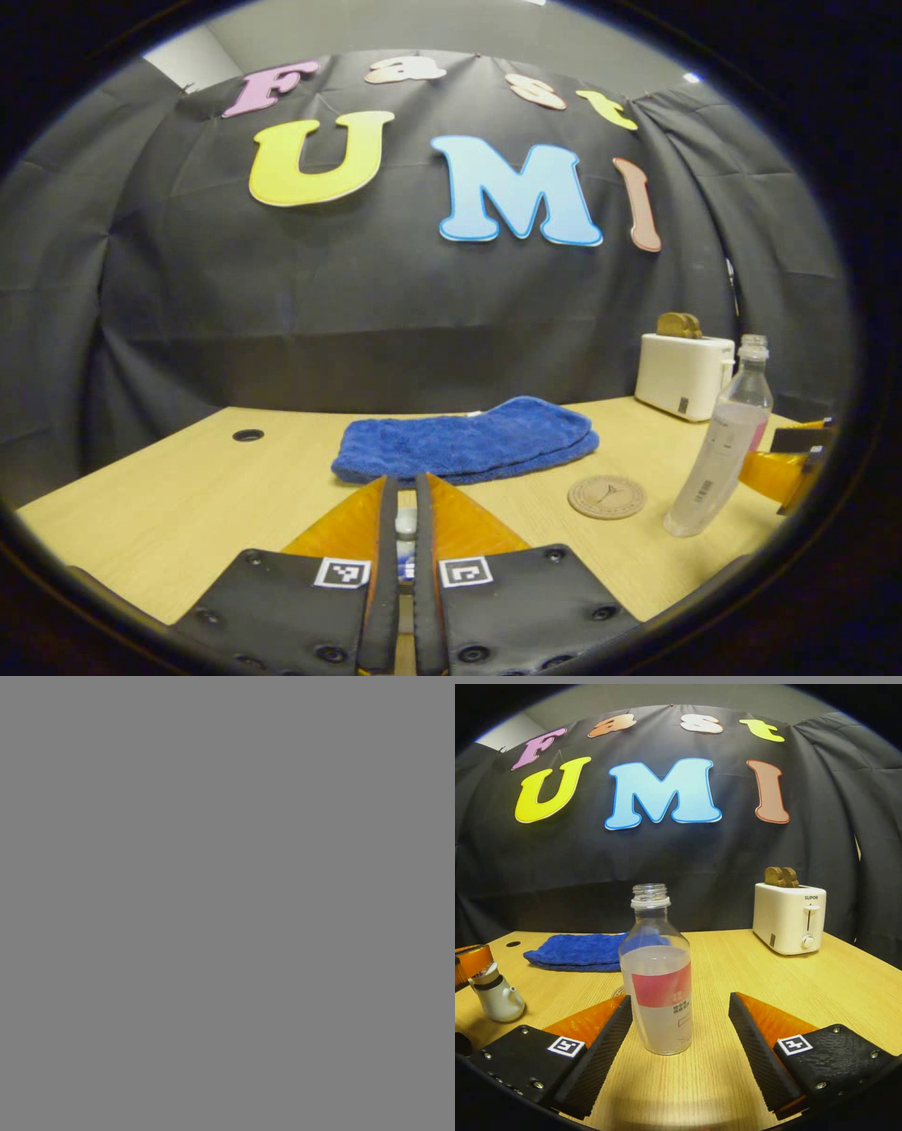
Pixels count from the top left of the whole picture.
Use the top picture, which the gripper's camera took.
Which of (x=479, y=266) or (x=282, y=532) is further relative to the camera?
(x=479, y=266)

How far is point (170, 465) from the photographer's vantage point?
0.255 m

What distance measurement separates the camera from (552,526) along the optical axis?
0.233 m

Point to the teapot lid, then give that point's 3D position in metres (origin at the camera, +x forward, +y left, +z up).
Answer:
(405, 522), at (0.091, 0.014, -0.078)

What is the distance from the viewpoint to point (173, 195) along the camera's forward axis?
0.434 m

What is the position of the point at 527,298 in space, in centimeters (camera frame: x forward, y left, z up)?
(63.2, -16.7, 9.7)

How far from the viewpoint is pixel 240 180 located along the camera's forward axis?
491 millimetres

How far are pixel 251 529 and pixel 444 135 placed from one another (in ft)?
2.978

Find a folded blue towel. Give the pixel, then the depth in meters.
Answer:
(464,440), 0.394 meters

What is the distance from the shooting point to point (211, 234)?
0.484 meters

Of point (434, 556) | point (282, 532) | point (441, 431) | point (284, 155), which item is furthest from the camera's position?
point (284, 155)

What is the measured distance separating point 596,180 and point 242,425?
105.7cm

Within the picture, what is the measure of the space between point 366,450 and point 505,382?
1.181ft

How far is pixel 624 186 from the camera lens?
63.0cm

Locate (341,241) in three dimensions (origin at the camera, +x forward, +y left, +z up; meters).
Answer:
(0.562, 0.219, 0.229)

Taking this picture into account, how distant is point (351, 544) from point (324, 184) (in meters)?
0.695

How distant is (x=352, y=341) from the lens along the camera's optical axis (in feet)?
1.902

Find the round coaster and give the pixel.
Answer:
[605, 496]

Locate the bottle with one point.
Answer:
(717,441)

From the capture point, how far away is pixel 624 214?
63.2 centimetres

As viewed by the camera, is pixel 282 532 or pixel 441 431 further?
pixel 441 431
